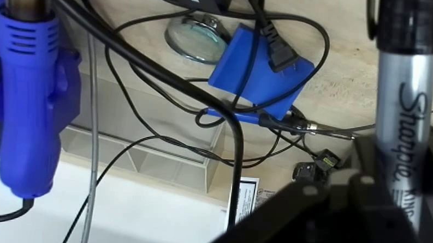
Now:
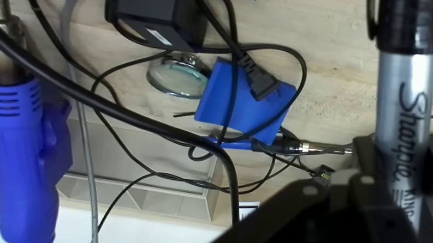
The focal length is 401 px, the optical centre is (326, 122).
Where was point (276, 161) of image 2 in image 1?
[280, 139]
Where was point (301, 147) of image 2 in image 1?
[308, 128]
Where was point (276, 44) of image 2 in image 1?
[302, 16]
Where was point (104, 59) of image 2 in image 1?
[123, 11]
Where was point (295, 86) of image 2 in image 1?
[314, 63]
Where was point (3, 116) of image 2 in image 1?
[18, 53]
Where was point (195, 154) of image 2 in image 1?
[202, 121]
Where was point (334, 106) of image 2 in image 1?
[350, 89]
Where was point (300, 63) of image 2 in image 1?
[324, 39]
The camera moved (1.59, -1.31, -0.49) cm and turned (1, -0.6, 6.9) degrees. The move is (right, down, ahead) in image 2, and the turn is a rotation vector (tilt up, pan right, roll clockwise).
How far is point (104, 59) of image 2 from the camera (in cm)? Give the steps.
In image 1: (123, 11)
Lens distortion: small
With the camera's turn undone = (123, 11) rotated by (-1, 0.6, -6.9) degrees = (118, 44)
Shift in y = 44 - 59 = -15 px
Pixels from centre = 44 - 122 = -78 px
Depth = (focal length * move down - pixels from centre * move ahead) / shift = (401 * (-1.31) - (-78) * (-0.49)) / (-15) = (-525.31 - 38.22) / (-15) = -563.53 / (-15) = 37.6 cm
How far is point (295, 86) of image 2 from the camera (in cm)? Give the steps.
In image 1: (314, 63)
Lens distortion: small
With the camera's turn undone = (314, 63) rotated by (-1, 0.6, -6.9) degrees = (312, 72)
Shift in x = 312 - 295 = 17 px
Pixels from centre = 312 - 326 = -14 px
Depth = (focal length * move right - pixels from centre * move ahead) / shift = (401 * 1.59 - (-14) * (-0.49)) / 17 = (637.59 - 6.86) / 17 = 630.73 / 17 = 37.1 cm
